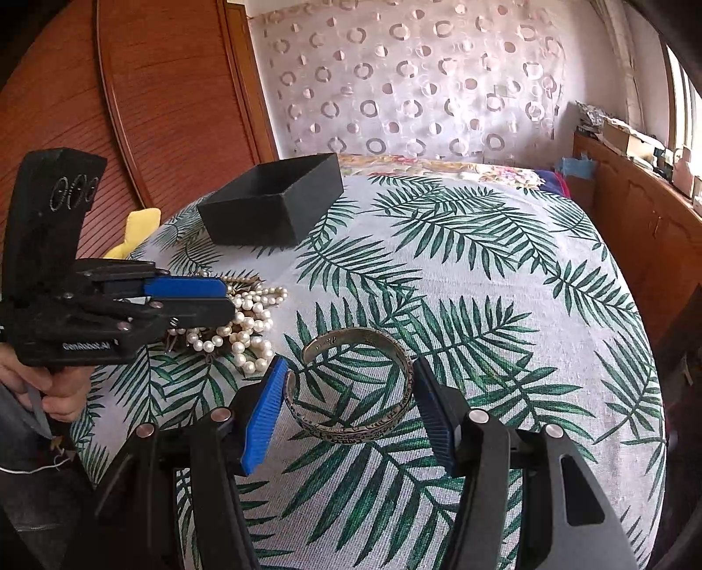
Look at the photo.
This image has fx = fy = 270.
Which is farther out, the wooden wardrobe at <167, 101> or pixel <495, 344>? The wooden wardrobe at <167, 101> is further away.
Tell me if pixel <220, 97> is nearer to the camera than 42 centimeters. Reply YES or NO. NO.
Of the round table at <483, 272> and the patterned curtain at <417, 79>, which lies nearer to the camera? Going with the round table.
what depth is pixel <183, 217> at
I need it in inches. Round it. I'd say 17 inches.
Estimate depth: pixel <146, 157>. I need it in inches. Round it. That's 27 inches.
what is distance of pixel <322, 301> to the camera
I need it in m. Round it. Around 0.19 meters.
